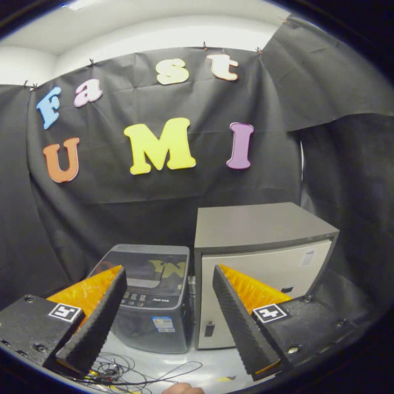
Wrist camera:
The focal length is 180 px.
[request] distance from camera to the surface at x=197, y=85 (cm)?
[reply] The depth is 62.3cm.
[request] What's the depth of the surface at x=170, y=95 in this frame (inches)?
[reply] The camera is 24.4in from the surface at x=170, y=95.
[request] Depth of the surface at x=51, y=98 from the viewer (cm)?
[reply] The depth is 52.5cm.
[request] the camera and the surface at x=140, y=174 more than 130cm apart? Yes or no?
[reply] no
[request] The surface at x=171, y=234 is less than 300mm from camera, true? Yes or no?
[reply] no
